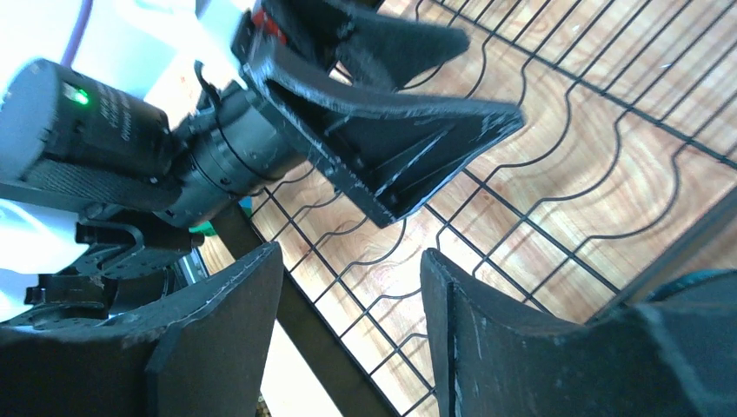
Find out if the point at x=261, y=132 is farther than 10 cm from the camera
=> yes
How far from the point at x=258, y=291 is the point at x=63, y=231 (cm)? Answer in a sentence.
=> In the real scene, the point at x=63, y=231 and the point at x=258, y=291 are separated by 15.8 cm, point to point.
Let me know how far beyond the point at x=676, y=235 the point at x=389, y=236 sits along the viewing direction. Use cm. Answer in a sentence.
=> Seen from the camera, the point at x=389, y=236 lies further off than the point at x=676, y=235 by about 8.7 cm.
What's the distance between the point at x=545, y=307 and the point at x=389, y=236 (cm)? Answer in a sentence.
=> distance from the point at x=545, y=307 to the point at x=389, y=236 is roughly 12.5 cm
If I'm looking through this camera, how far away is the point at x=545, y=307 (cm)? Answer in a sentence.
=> The camera is separated from the point at x=545, y=307 by 24.9 cm.
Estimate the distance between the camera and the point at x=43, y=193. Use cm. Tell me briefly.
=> The scene depth at the point at x=43, y=193 is 18.0 cm.
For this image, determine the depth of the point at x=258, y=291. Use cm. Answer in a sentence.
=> The estimated depth of the point at x=258, y=291 from the camera is 11.4 cm.
